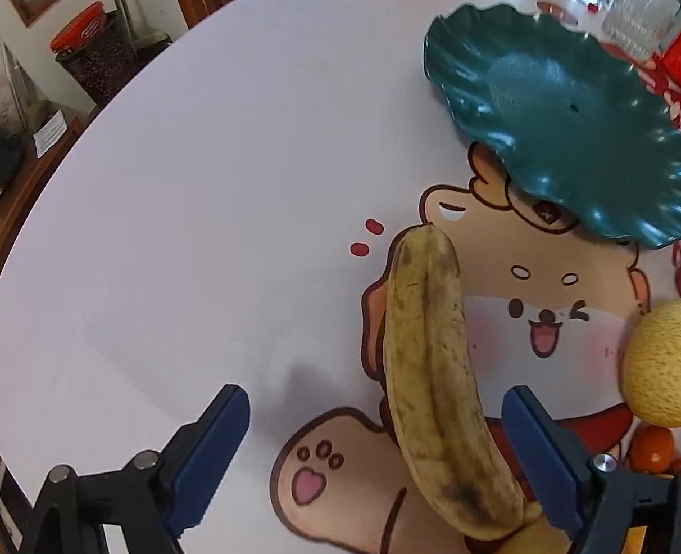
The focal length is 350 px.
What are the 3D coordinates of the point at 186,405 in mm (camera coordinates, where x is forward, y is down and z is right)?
(151, 62, -77)

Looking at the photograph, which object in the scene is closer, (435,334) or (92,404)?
(435,334)

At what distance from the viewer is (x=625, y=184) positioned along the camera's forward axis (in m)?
0.171

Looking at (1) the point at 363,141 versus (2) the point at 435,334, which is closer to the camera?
(2) the point at 435,334

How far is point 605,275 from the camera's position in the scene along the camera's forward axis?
0.522ft

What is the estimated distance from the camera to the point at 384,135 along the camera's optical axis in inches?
7.61

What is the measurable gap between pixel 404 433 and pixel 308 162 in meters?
0.148

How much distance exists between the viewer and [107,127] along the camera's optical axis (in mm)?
219

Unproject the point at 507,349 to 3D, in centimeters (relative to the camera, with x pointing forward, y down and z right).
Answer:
(15.0, 3.5, 8.0)

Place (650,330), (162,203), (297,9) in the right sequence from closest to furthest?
(650,330), (162,203), (297,9)

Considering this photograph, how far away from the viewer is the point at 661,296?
0.498 ft

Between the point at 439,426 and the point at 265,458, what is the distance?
8.3cm

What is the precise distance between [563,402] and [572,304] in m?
0.053

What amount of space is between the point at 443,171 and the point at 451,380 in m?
0.120

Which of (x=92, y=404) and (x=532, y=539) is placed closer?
(x=532, y=539)

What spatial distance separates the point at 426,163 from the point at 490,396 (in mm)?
130

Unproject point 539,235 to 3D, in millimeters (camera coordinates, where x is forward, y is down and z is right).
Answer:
(168, -25, 110)

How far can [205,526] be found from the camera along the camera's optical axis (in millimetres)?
131

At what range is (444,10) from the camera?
24.7 cm

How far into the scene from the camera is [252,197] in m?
0.184

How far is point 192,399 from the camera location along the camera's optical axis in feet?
0.498

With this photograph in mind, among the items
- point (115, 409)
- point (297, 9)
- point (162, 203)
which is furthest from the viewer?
point (297, 9)

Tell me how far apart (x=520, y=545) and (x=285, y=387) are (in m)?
0.127
